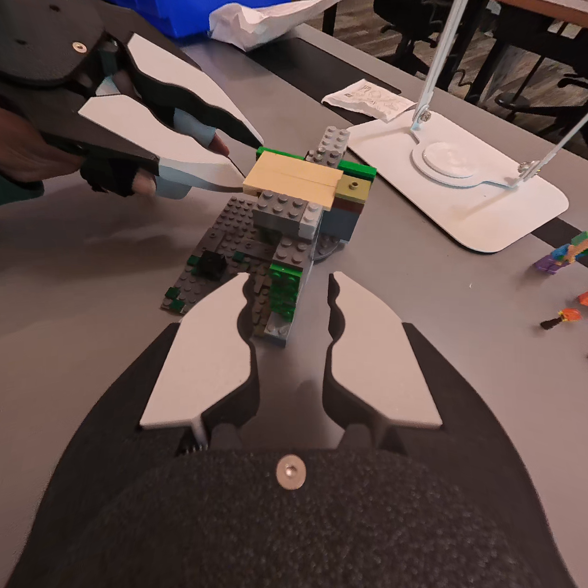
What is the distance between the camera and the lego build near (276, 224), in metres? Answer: 0.130 m
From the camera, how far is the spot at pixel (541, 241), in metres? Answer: 0.251 m
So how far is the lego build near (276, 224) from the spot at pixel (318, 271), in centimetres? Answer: 9.2 cm
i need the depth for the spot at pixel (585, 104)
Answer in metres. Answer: 1.494 m
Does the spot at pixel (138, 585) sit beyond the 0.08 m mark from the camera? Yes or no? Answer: no
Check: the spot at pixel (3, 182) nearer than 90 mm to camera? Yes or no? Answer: no
